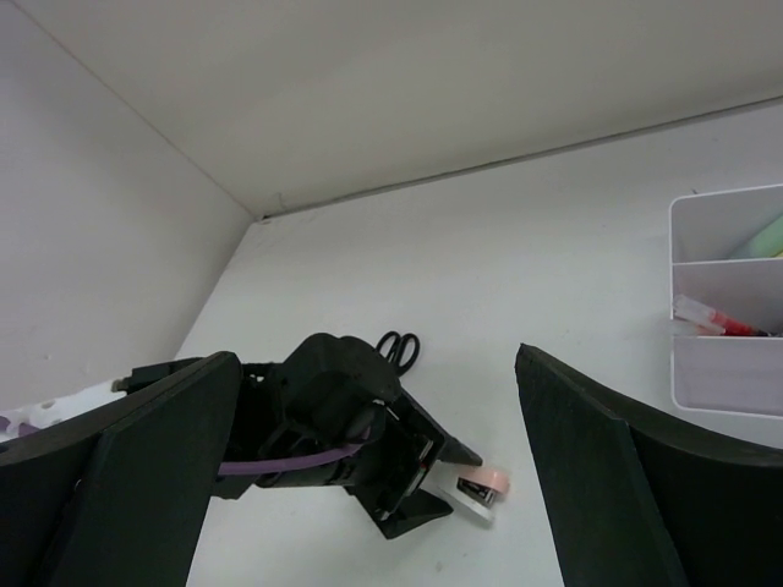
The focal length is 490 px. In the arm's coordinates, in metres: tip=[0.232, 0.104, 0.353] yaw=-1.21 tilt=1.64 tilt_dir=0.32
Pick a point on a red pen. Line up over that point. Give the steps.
Red pen: pixel (722, 322)
Where the gripper would land: below the image
Error right in the image ≈ 0.135 m
Error up in the image ≈ 0.132 m
Image right, in the arm's axes = (cos(yaw), sin(yaw)) = (cos(-1.21), sin(-1.21)) = (0.353, -0.936)
Image up, in the arm's axes = (-sin(yaw), cos(yaw)) = (0.936, 0.353)
Move = error right · image right + error up · image up = 0.135 · (0.353, -0.936) + 0.132 · (0.936, 0.353) = (0.171, -0.080) m
Target = tip + move = (0.232, 0.104) + (0.171, -0.080) = (0.403, 0.024) m
Length of the move = √(0.171² + (-0.080)²) = 0.189 m
Lined up before moving (within 0.02 m)? 0.189 ≥ 0.02, so no
